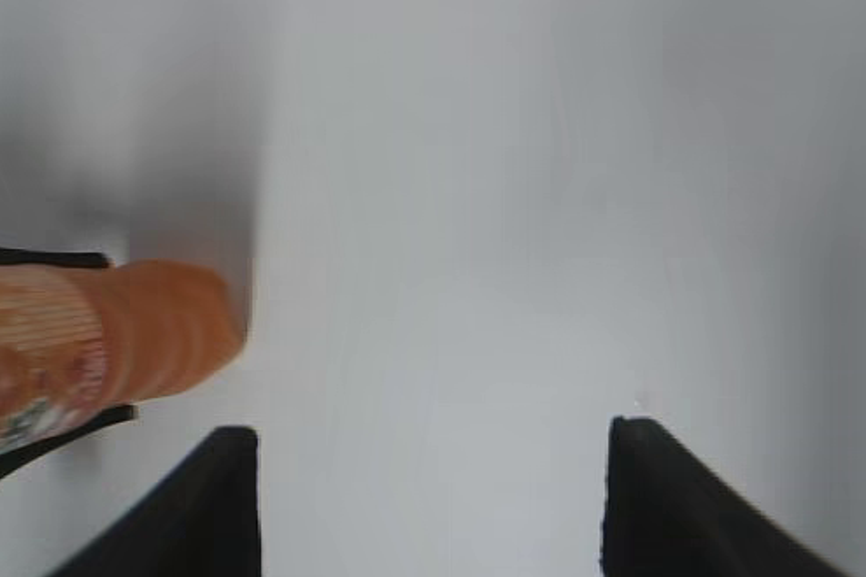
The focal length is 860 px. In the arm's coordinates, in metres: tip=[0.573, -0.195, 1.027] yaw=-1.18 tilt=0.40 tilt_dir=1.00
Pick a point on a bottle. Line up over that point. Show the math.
Bottle: pixel (51, 360)
Where the gripper would land: (562, 312)
Offset right in the picture ≈ -0.145 m
Offset up in the picture ≈ -0.004 m
Picture right, in the arm's axes = (cos(yaw), sin(yaw)) = (cos(-1.18), sin(-1.18)) = (0.381, -0.925)
Picture up, in the arm's axes = (-sin(yaw), cos(yaw)) = (0.925, 0.381)
Move = offset right × picture right + offset up × picture up = -0.145 × (0.381, -0.925) + (-0.004) × (0.925, 0.381) = (-0.059, 0.133) m
Goal = tip + move = (0.573, -0.195) + (-0.059, 0.133) = (0.514, -0.062) m
Distance to move = √((-0.059)² + 0.133²) = 0.145 m
Already lined up (within 0.02 m)? 0.145 ≥ 0.02, so no
